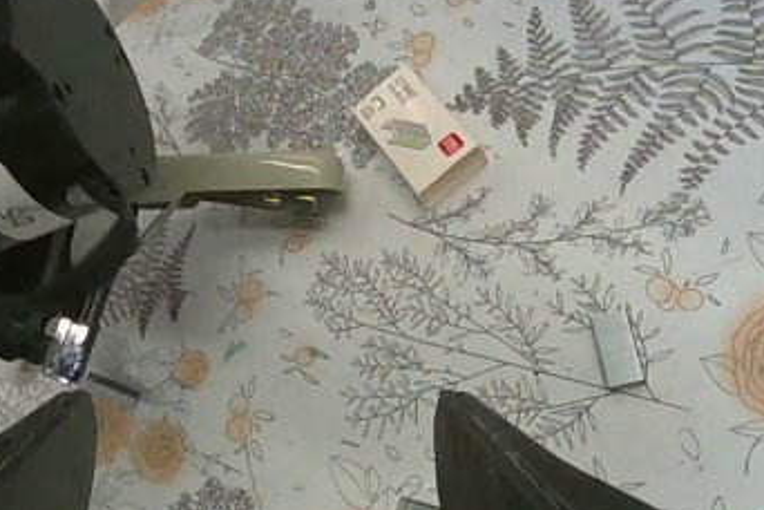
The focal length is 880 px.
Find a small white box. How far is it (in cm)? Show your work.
Position in the image: (416, 133)
Edge pixels: (391, 160), (447, 112)
Size in the image = sqrt((447 - 391)^2 + (160 - 112)^2) = 74 px
True size ≈ 2.9 cm
Depth = focal length * true size / size in the image = 880 * 2.9 / 74 = 34.5 cm
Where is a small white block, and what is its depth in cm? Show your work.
Position in the image: (615, 336)
Edge pixels: (608, 312), (627, 386)
Size in the image = sqrt((627 - 608)^2 + (386 - 312)^2) = 76 px
True size ≈ 2.6 cm
Depth = focal length * true size / size in the image = 880 * 2.6 / 76 = 30.1 cm
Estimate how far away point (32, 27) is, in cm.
16.6
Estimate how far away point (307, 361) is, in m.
0.369
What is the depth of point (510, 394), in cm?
32.3
